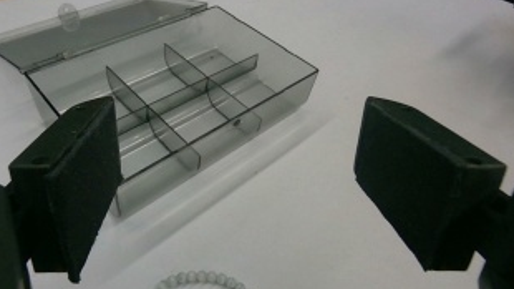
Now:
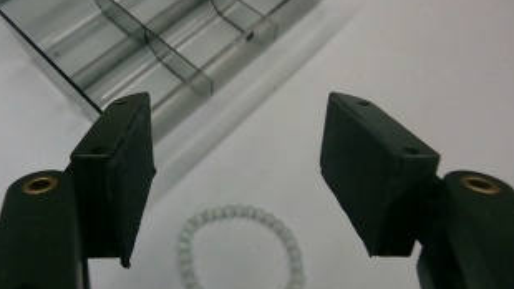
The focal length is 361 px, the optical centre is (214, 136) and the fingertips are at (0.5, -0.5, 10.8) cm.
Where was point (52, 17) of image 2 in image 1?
[70, 90]
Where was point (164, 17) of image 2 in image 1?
[166, 101]
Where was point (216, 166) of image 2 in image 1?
[194, 234]
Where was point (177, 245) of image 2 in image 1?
out of view
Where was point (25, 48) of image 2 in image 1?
[41, 112]
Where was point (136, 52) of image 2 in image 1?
[136, 127]
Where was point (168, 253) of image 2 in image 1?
out of view
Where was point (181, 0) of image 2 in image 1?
[182, 90]
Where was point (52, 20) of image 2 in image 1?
[69, 93]
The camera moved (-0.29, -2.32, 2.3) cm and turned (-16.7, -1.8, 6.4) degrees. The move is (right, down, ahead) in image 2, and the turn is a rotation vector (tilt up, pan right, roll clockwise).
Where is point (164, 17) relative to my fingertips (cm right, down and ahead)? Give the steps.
In image 1: (166, 101)
Lens distortion: small
With the camera's turn undone = (166, 101) rotated by (16.7, 1.8, -6.4) degrees = (164, -5)
Parallax in y = -5 - 17 = -22 px
Pixels from centre = -5 - 136 = -141 px
Depth = (focal length * move down - pixels from centre * move ahead) / parallax = (361 * (-2.32) - (-141) * 2.3) / (-22) = (-837.52 - (-324.3)) / (-22) = -513.22 / (-22) = 23.3 cm
Right of the camera = (x - centre x) * depth / focal length = (164 - 214) * 23.3 / 361 = -3.2 cm
Down from the camera = (y - centre y) * depth / focal length = (17 - 136) * 23.3 / 361 = -7.7 cm
From the fingertips = (right, down, depth) - fingertips = (-3.2, -7.7, 23.3) - (0.5, -0.5, 10.8) = (-3.7, -7.2, 12.5) cm
Would closing now pinch that exact spot? no
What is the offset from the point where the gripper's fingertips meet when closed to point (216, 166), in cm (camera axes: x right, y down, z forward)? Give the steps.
In image 1: (194, 234)
Lens distortion: small
With the camera's turn undone = (194, 234) rotated by (16.7, 1.8, -6.4) degrees = (211, 128)
Parallax in y = 128 - 166 = -38 px
Pixels from centre = 128 - 136 = -8 px
Depth = (focal length * move down - pixels from centre * move ahead) / parallax = (361 * (-2.32) - (-8) * 2.3) / (-38) = (-837.52 - (-18.4)) / (-38) = -819.12 / (-38) = 21.6 cm
Right of the camera = (x - centre x) * depth / focal length = (216 - 214) * 21.6 / 361 = 0.1 cm
Down from the camera = (y - centre y) * depth / focal length = (166 - 136) * 21.6 / 361 = 1.8 cm
From the fingertips = (right, down, depth) - fingertips = (0.1, 1.8, 21.6) - (0.5, -0.5, 10.8) = (-0.4, 2.3, 10.8) cm
Would closing now pinch that exact spot? no
